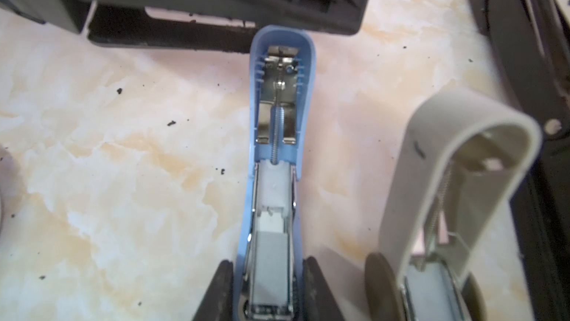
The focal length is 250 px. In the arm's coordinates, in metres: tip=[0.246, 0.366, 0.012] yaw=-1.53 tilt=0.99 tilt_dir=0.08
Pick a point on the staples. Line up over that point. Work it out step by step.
Staples: at (271, 263)
Going straight down, the gripper lands at: (263, 274)
Error right in the image ≈ 0.003 m
Error up in the image ≈ 0.003 m
Image right, in the arm's axes = (cos(yaw), sin(yaw)) = (cos(-1.53), sin(-1.53)) = (0.041, -0.999)
Image up, in the arm's axes = (-sin(yaw), cos(yaw)) = (0.999, 0.041)
Move = error right × image right + error up × image up = 0.003 × (0.041, -0.999) + 0.003 × (0.999, 0.041) = (0.003, -0.003) m
New position = tip + move = (0.246, 0.366) + (0.003, -0.003) = (0.249, 0.363) m
Length of the move = √(0.003² + (-0.003)²) = 0.004 m
Lined up before the move (within 0.02 m)? 0.004 < 0.02, so yes
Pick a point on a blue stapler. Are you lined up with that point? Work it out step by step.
Blue stapler: at (274, 179)
Going straight down, the gripper lands at: (263, 274)
Error right in the image ≈ 0.005 m
Error up in the image ≈ 0.033 m
Image right, in the arm's axes = (cos(yaw), sin(yaw)) = (cos(-1.53), sin(-1.53)) = (0.041, -0.999)
Image up, in the arm's axes = (-sin(yaw), cos(yaw)) = (0.999, 0.041)
Move = error right × image right + error up × image up = 0.005 × (0.041, -0.999) + 0.033 × (0.999, 0.041) = (0.033, -0.004) m
New position = tip + move = (0.246, 0.366) + (0.033, -0.004) = (0.279, 0.362) m
Length of the move = √(0.033² + (-0.004)²) = 0.033 m
Lined up (within 0.02 m)? 0.033 ≥ 0.02, so no
